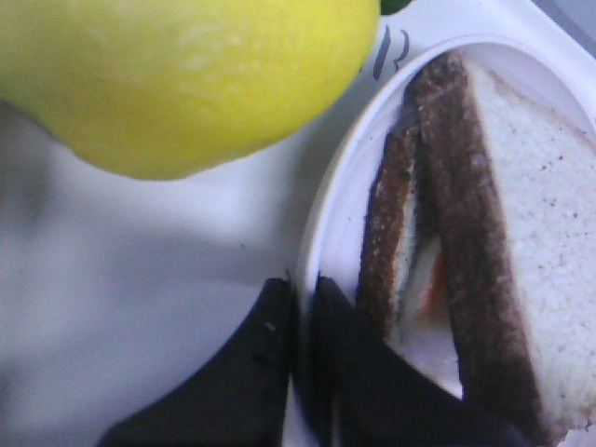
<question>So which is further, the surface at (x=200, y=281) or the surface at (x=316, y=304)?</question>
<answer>the surface at (x=200, y=281)</answer>
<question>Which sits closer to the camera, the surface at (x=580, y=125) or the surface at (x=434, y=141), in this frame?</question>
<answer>the surface at (x=434, y=141)</answer>
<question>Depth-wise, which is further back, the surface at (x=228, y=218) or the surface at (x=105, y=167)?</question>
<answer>the surface at (x=228, y=218)</answer>
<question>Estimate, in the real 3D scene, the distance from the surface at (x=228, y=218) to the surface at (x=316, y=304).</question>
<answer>around 49 mm</answer>
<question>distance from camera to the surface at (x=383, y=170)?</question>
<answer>around 157 mm</answer>
